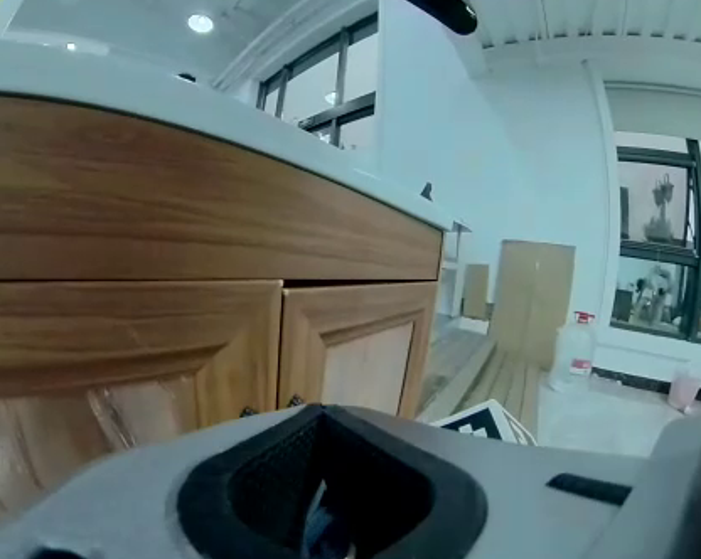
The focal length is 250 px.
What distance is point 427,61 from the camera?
7.839 ft

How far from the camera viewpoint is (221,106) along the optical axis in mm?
105

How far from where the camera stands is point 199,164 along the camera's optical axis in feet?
0.34

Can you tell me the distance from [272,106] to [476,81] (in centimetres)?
416.8

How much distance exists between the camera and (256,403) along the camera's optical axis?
5.72 inches

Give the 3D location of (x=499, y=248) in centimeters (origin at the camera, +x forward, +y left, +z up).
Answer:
(210.8, -131.8, 27.3)

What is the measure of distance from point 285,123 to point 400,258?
17.9 centimetres

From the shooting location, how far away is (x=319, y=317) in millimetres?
184

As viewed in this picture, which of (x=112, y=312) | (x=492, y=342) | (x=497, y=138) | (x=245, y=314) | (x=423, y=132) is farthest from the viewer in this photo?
(x=423, y=132)

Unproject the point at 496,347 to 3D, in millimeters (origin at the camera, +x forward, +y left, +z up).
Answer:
(1913, -1187, -545)

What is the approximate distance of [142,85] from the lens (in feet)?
0.24

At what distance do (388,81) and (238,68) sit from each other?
3972 mm

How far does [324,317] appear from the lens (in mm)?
188

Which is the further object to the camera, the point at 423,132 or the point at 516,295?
the point at 423,132

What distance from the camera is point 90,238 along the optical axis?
7.0cm

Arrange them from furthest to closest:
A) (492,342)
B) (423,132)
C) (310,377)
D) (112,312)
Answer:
1. (423,132)
2. (492,342)
3. (310,377)
4. (112,312)

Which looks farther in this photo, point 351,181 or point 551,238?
point 551,238

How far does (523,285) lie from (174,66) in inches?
281.26

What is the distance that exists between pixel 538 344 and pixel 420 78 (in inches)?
116.90

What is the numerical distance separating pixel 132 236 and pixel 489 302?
95.95 inches

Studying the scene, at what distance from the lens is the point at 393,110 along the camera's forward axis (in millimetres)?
2699

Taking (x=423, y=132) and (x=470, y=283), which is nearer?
(x=470, y=283)

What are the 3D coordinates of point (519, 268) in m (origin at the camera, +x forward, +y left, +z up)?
(1.976, -1.430, 0.092)
